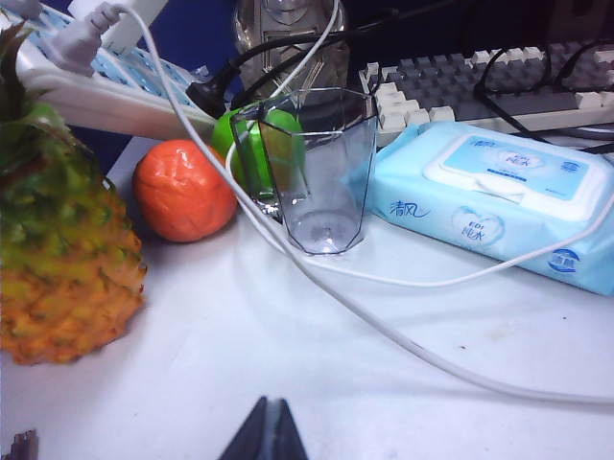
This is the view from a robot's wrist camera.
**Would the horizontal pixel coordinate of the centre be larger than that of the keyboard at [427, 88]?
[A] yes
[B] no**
[B] no

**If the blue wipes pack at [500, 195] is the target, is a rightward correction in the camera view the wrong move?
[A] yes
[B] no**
[B] no

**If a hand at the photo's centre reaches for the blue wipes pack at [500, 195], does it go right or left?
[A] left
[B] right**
[B] right

